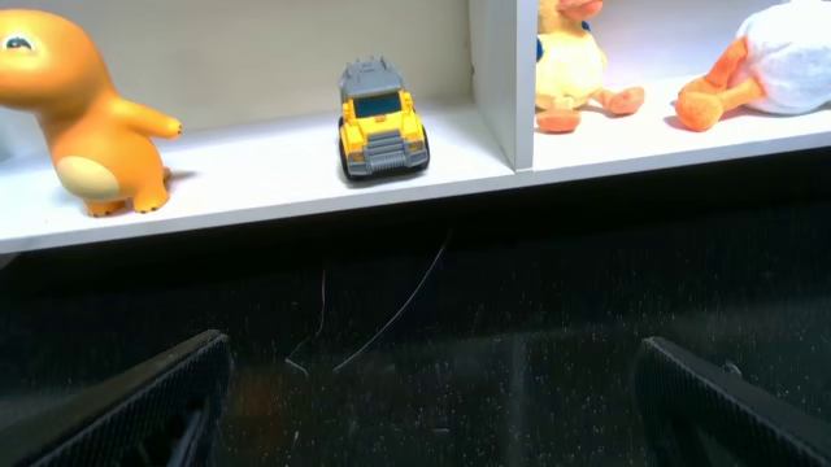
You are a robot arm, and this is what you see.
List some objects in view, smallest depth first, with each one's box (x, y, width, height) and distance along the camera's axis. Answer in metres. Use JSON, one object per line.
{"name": "yellow toy truck", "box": [339, 58, 91, 122], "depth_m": 0.281}
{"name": "orange dinosaur figurine", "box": [0, 9, 182, 208], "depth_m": 0.284}
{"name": "white plush toy", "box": [675, 0, 156, 131], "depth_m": 0.288}
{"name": "yellow duck plush toy", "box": [535, 0, 109, 132], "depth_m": 0.347}

